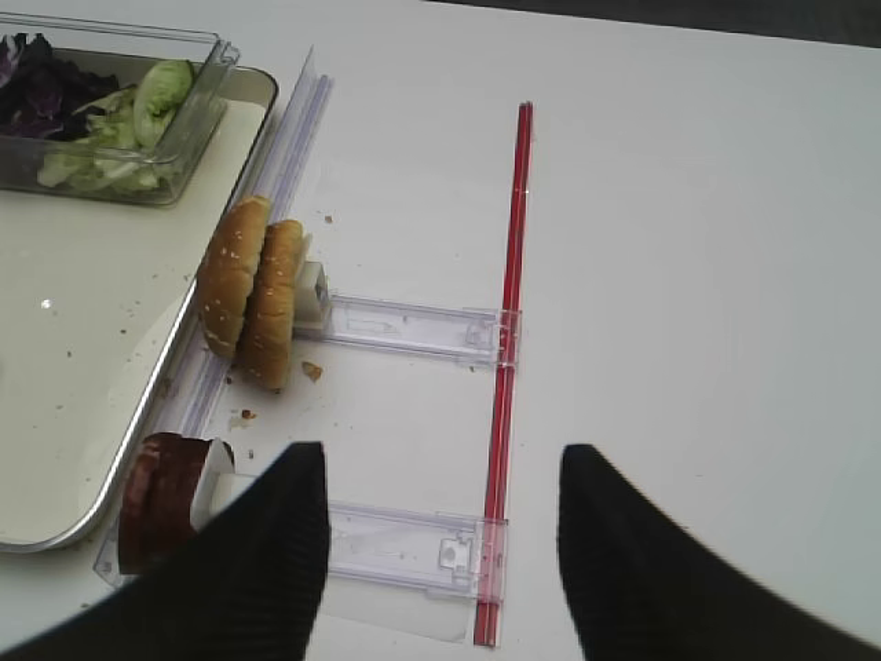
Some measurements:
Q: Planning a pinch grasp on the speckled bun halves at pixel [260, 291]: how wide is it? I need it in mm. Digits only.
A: 48
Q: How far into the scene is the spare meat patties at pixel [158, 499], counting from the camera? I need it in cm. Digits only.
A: 28.2
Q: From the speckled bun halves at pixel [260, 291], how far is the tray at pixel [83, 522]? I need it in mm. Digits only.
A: 133
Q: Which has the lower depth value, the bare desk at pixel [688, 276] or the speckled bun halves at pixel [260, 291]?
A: speckled bun halves
